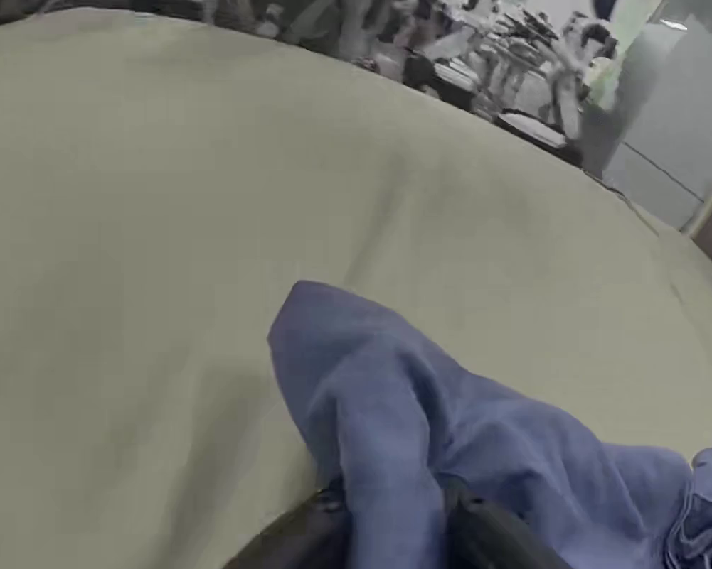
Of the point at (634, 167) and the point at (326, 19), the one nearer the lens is the point at (326, 19).
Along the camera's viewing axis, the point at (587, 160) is 3.02 m out.
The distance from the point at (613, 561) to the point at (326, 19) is 1.15 m.
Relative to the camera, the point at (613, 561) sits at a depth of 0.11 m.
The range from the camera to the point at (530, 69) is 3.14 m.
